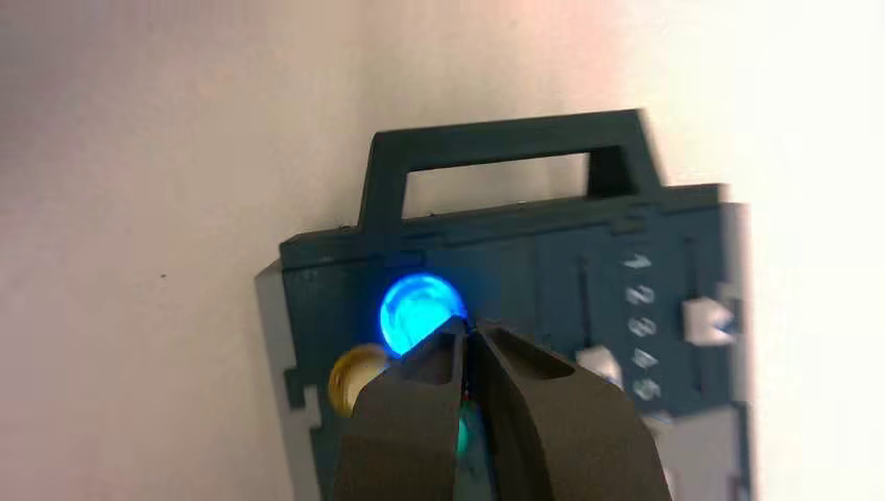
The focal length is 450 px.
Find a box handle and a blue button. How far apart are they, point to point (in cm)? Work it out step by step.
Box handle: pixel (499, 140), depth ≈ 17.8 cm
Blue button: pixel (420, 311), depth ≈ 16.9 cm
Offset across the image ≈ 7.4 cm
Depth offset = 17.8 − 16.9 = 0.9 cm
Total distance = √(offset across the image² + depth offset²) = √(7.4² + 0.9²) = 7.5 cm
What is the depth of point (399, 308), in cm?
17.0
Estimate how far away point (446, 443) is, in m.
0.070
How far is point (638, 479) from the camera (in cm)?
7.0
